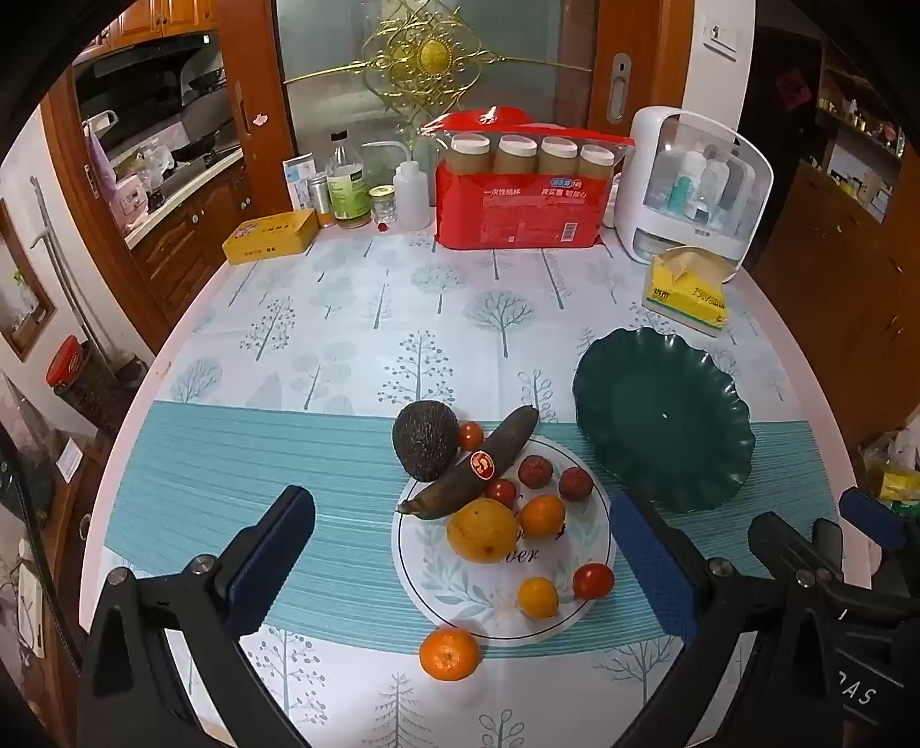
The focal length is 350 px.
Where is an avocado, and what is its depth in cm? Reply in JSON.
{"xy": [426, 427], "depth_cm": 29.2}
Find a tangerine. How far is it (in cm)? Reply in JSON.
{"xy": [448, 653], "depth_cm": 20.1}
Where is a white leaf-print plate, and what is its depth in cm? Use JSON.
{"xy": [455, 590], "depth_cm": 26.0}
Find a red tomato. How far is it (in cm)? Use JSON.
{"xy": [592, 580], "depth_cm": 23.9}
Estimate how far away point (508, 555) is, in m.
0.278
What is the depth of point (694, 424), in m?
0.342
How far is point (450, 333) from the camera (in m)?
0.432
